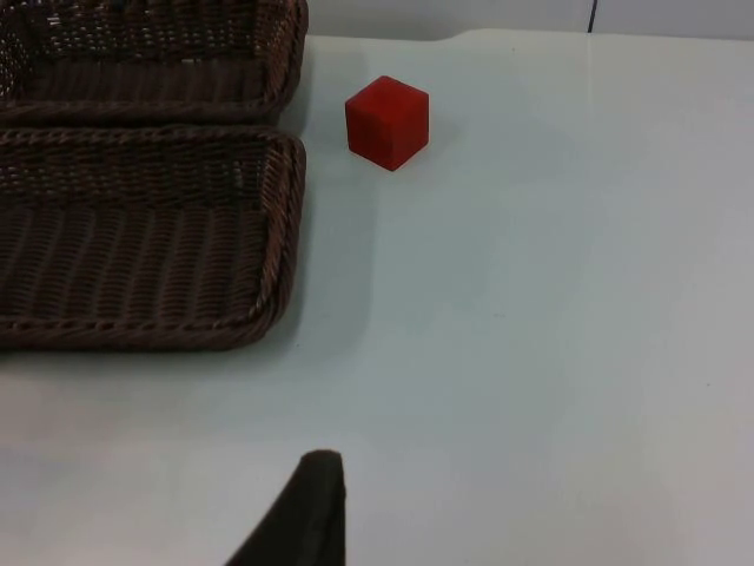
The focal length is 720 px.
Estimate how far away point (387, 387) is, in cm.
45.8
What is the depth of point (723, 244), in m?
0.527
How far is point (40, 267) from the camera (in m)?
0.519
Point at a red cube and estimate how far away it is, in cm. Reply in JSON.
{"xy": [387, 120], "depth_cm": 55.9}
